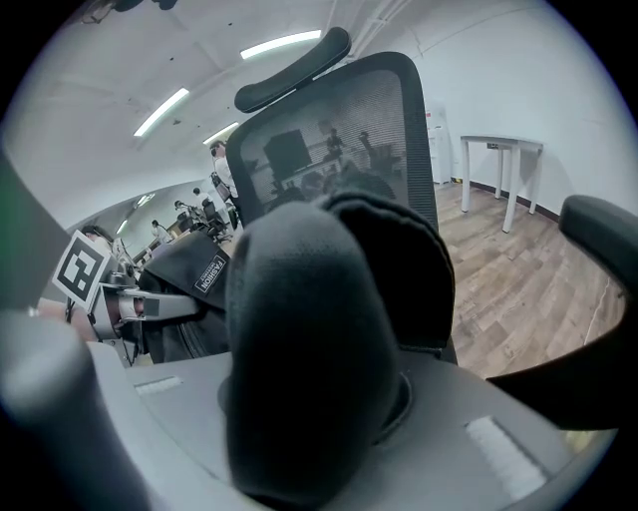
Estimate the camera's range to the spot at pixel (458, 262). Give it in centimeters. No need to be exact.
Approximately 78 centimeters.
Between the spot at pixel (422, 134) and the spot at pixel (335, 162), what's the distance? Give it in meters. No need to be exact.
Approximately 0.16 meters.
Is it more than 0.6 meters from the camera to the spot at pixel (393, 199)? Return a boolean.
False
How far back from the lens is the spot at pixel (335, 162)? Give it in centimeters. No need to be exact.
Approximately 26 centimeters.
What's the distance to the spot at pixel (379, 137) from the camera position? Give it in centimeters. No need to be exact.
Approximately 21 centimeters.
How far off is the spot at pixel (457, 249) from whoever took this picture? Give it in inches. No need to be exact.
Approximately 34 inches.
